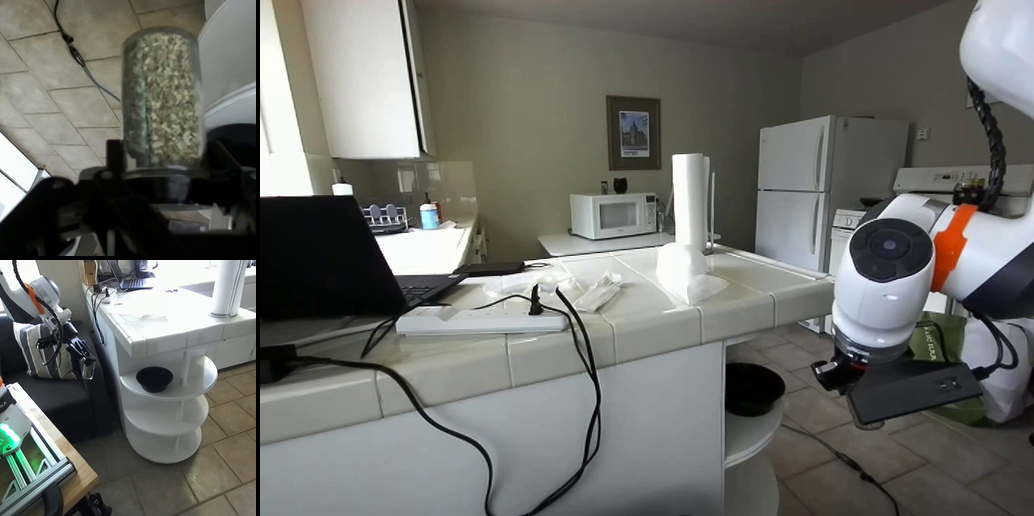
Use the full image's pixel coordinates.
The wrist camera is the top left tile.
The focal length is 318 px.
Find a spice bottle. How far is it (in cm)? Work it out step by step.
Location: (164, 99)
Endpoints: (121, 100), (202, 96)
Apparent size = √((202 - 121)² + (100 - 96)²) = 81 px
Real size ≈ 3.8 cm
Depth = focal length · real size / apparent size = 318 · 3.8 / 81 = 14.9 cm
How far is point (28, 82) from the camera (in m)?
1.619
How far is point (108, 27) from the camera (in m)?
1.174
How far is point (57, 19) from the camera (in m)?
1.217
